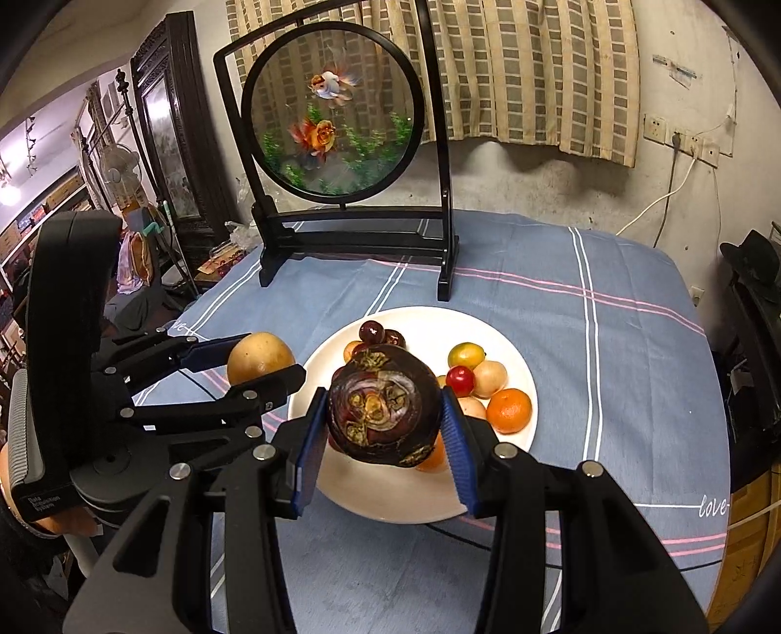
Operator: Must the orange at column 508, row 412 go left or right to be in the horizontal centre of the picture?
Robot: left
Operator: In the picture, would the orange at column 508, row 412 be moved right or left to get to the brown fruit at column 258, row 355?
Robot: left
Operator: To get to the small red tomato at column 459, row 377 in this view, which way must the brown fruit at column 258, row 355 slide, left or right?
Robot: right
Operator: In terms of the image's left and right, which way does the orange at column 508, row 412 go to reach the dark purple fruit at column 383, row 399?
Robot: left
